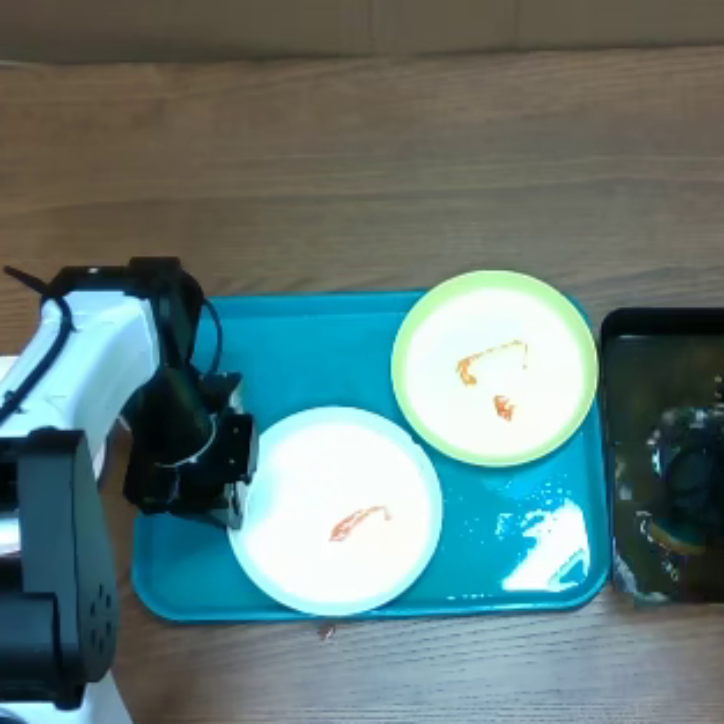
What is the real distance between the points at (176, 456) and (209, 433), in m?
0.030
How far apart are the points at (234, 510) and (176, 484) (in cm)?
8.9
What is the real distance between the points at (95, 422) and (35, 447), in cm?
8.8
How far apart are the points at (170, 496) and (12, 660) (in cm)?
31.6
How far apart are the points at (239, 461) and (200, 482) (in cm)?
3.3
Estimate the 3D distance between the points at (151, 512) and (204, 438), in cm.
8.1
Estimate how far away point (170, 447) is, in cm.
77.1
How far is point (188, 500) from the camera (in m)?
0.809
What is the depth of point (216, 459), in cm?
80.5
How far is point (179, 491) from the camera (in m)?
0.803
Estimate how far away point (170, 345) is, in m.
0.707
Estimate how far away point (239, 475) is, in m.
0.792
